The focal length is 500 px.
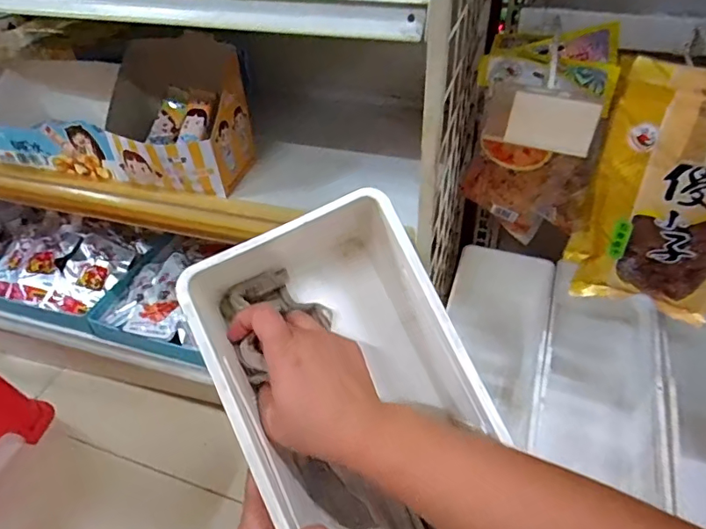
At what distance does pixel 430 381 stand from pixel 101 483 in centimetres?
63.5

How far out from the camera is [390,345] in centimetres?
39.5

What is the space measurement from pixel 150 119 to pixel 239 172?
5.41 inches

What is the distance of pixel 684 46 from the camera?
0.566 m

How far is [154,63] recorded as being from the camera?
645mm

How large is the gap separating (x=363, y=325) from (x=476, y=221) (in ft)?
1.836

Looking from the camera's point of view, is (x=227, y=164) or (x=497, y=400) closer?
(x=227, y=164)

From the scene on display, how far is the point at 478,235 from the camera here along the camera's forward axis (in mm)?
907

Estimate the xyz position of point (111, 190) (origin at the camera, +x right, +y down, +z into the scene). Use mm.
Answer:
(-323, -99, 665)

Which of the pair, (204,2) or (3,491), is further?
(3,491)

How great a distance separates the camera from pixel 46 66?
0.720 meters

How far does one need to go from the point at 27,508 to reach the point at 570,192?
0.894m

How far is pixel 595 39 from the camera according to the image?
1.936 feet

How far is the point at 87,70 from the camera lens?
0.746 meters

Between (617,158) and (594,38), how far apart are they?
0.191m

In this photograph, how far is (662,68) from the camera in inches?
20.27

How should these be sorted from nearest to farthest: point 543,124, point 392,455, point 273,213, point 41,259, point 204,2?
point 392,455, point 543,124, point 204,2, point 273,213, point 41,259

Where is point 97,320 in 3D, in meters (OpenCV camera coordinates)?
(-0.417, 0.091, 0.815)

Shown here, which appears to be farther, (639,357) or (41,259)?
(41,259)

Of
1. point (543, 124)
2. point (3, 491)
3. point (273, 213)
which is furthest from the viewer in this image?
point (3, 491)

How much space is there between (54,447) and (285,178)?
0.588m

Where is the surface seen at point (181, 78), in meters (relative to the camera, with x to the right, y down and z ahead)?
(-0.228, -0.247, 0.660)

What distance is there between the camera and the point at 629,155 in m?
0.489
